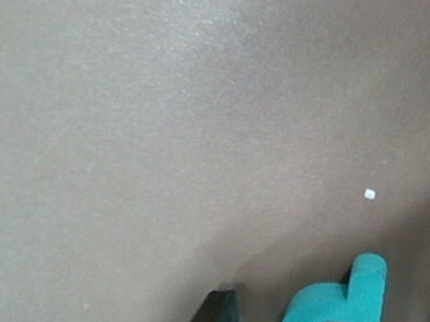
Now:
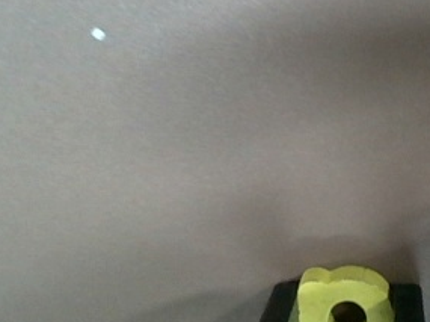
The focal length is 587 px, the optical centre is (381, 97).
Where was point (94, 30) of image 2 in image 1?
[365, 191]
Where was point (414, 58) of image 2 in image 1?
out of view
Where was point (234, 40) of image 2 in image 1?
out of view
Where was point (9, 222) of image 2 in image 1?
out of view
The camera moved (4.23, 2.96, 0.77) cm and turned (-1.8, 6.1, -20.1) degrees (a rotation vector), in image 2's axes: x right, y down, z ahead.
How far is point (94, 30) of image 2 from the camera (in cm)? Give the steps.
Match in image 1: (365, 191)
Lens distortion: small
Corrected for the turn = (365, 191) rotated by (1.8, -6.1, 20.1) degrees = (275, 151)
Parallax in x = 275 - 94 = 181 px
Pixels from centre = 275 - 381 = -106 px
Depth = (focal length × move right - pixels from centre × move ahead) / parallax = (587 × 4.23 - (-106) × 0.77) / 181 = (2483.01 - (-81.62)) / 181 = 2564.63 / 181 = 14.2 cm
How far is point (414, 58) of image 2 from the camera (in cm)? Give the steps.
Match in image 1: out of view, so can't triangulate
Depth by eye ≈ 14.2 cm
